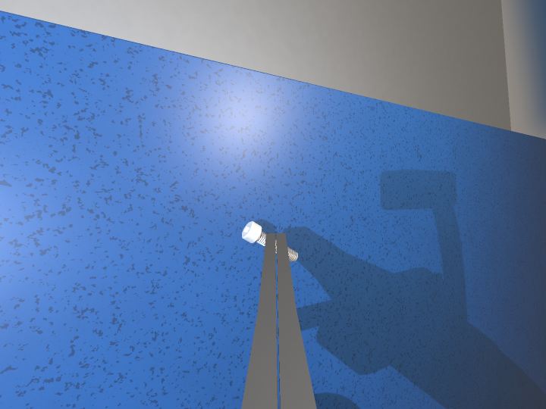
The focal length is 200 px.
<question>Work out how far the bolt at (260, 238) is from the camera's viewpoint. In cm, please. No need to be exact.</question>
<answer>13 cm</answer>
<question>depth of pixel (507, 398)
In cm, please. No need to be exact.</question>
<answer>34 cm</answer>
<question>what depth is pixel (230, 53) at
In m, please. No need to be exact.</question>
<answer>1.01 m</answer>
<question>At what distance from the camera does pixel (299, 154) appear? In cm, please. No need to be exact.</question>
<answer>15 cm</answer>
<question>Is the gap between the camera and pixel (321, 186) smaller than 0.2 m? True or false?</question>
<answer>true</answer>
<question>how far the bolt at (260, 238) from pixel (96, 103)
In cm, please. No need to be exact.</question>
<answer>11 cm</answer>
